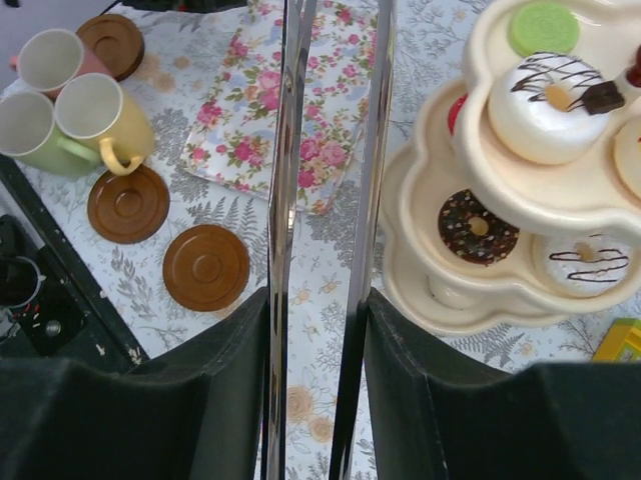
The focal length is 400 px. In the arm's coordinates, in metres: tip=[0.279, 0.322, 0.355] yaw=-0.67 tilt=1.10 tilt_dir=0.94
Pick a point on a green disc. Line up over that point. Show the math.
Green disc: at (544, 25)
Spot straight below the gripper: (342, 321)
Gap right in the image ≈ 0.144 m
Gap up in the image ≈ 0.188 m
Image right, in the arm's axes = (cos(yaw), sin(yaw)) = (cos(-0.67), sin(-0.67)) = (0.784, -0.621)
Image up, in the arm's axes = (-sin(yaw), cos(yaw)) = (0.621, 0.784)
Move = gap right × image right + gap up × image up = 0.144 × (0.784, -0.621) + 0.188 × (0.621, 0.784) = (0.230, 0.058) m
Goal = tip + move = (0.279, 0.322) + (0.230, 0.058) = (0.509, 0.380) m
Distance to move = √(0.230² + 0.058²) = 0.237 m
Lined up before the move (within 0.02 m)? 0.237 ≥ 0.02, so no
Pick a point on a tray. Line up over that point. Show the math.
Tray: at (575, 197)
Spot straight below the gripper: (342, 321)
Gap right in the image ≈ 0.143 m
Gap up in the image ≈ 0.063 m
Image right, in the arm's axes = (cos(yaw), sin(yaw)) = (cos(-0.67), sin(-0.67)) = (0.784, -0.621)
Image up, in the arm's axes = (-sin(yaw), cos(yaw)) = (0.621, 0.784)
Move = gap right × image right + gap up × image up = 0.143 × (0.784, -0.621) + 0.063 × (0.621, 0.784) = (0.151, -0.039) m
Goal = tip + move = (0.279, 0.322) + (0.151, -0.039) = (0.430, 0.283) m
Distance to move = √(0.151² + (-0.039)²) = 0.156 m
Lined up before the move (within 0.02 m)? 0.156 ≥ 0.02, so no
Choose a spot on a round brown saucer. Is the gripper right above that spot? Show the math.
Round brown saucer: at (205, 267)
Spot straight below the gripper: (342, 321)
Gap right in the image ≈ -0.170 m
Gap up in the image ≈ 0.065 m
Image right, in the arm's axes = (cos(yaw), sin(yaw)) = (cos(-0.67), sin(-0.67)) = (0.784, -0.621)
Image up, in the arm's axes = (-sin(yaw), cos(yaw)) = (0.621, 0.784)
Move = gap right × image right + gap up × image up = -0.170 × (0.784, -0.621) + 0.065 × (0.621, 0.784) = (-0.093, 0.157) m
Goal = tip + move = (0.279, 0.322) + (-0.093, 0.157) = (0.186, 0.479) m
Distance to move = √((-0.093)² + 0.157²) = 0.182 m
Lined up (within 0.02 m)? 0.182 ≥ 0.02, so no
